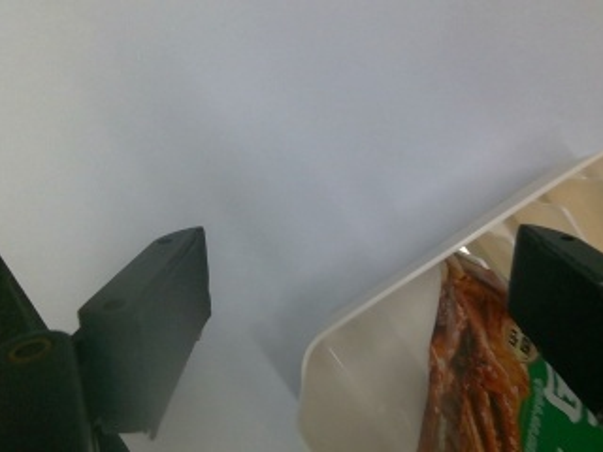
Input: Which has more distance from the camera: the spot at 464,200 or the pack at 479,377?
Output: The spot at 464,200 lies farther out.
Input: Which has more distance from the camera: the spot at 517,206 or the spot at 183,402?
Output: The spot at 183,402 lies farther out.
Input: Is the spot at 204,370 less than 10 centimeters from the camera? (Y/N)
Output: N
Input: What's the range from the camera to the spot at 270,349?
Output: I'd estimate 28.2 centimeters.
Input: what depth is the spot at 347,405 at
Output: That's 26.9 centimeters.
Input: Compute the depth of the spot at 238,257 in camera coordinates.
Output: Depth: 27.7 centimeters.
